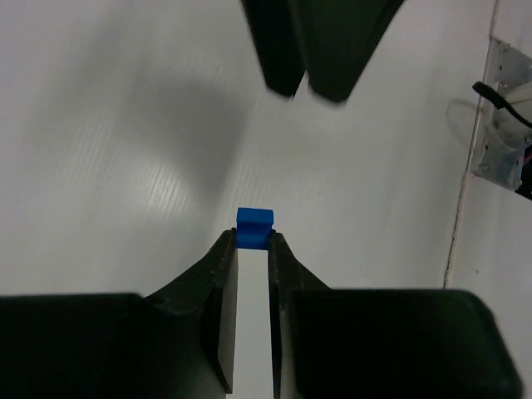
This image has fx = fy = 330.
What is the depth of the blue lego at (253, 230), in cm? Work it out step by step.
True span ≈ 1.7 cm
Edges: (252, 249), (255, 209)
Apparent span = √((255 − 252)² + (249 − 209)²) = 40 px
Distance = focal length × true span / apparent span = 330 × 1.7 / 40 = 14.0 cm
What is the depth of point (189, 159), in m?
0.31
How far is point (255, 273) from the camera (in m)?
0.33
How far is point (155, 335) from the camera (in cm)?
4.7
